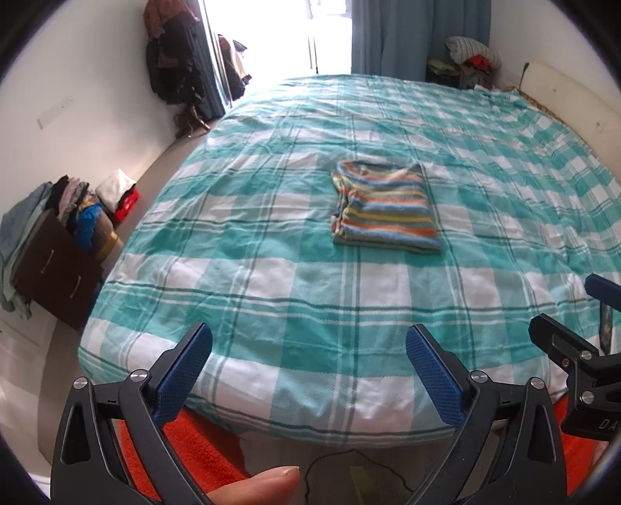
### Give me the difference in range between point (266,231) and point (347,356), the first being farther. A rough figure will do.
about 16 centimetres

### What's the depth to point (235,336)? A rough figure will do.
about 31 centimetres

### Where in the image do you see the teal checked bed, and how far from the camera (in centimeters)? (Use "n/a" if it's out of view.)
(272,249), 41 centimetres

